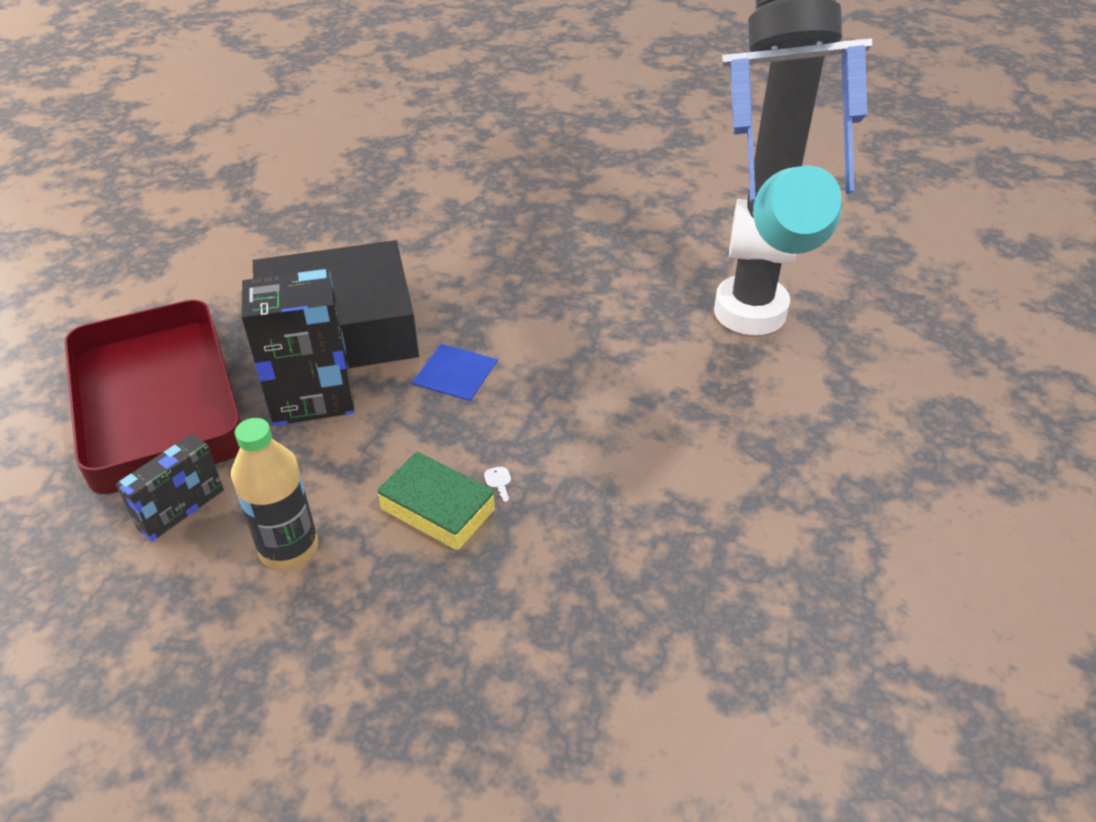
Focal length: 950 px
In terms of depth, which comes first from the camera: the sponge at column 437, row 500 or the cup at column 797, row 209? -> The cup
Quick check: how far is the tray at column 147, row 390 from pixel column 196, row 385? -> 5.8 cm
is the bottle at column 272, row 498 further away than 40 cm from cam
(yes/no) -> Yes
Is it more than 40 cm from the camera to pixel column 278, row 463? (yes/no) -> Yes
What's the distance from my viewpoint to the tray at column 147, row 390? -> 114.5 cm
